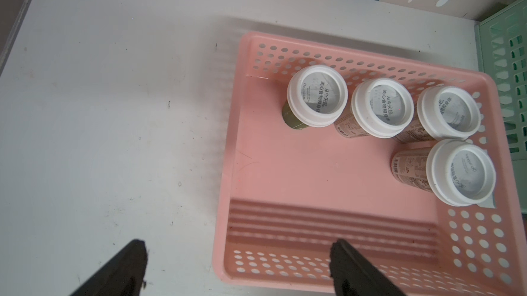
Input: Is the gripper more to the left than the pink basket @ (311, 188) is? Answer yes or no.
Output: Yes
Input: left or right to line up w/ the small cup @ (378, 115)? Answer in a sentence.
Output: Relative to the end effector, the small cup @ (378, 115) falls on the right.
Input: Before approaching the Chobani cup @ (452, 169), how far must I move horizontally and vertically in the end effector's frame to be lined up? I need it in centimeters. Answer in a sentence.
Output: The gripper should go 25.1 cm to the right and 5.4 cm down.
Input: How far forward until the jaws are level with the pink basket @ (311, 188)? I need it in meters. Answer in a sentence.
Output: The fingertips would draw even with the pink basket @ (311, 188) after a forward move of 0.164 m.
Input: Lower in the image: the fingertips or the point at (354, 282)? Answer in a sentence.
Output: In the image, the point at (354, 282) appears lower than the fingertips.
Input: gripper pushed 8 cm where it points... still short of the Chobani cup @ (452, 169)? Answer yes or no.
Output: Yes
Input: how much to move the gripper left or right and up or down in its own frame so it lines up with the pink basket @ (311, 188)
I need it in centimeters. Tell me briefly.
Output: Move 10.5 cm to the right and 11.1 cm down.
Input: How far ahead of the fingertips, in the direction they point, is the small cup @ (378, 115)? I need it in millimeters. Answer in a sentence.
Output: In the gripper's forward direction, the gap from the tips to the small cup @ (378, 115) measures 167 mm.
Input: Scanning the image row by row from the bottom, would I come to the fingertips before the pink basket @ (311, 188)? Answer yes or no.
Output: Yes.
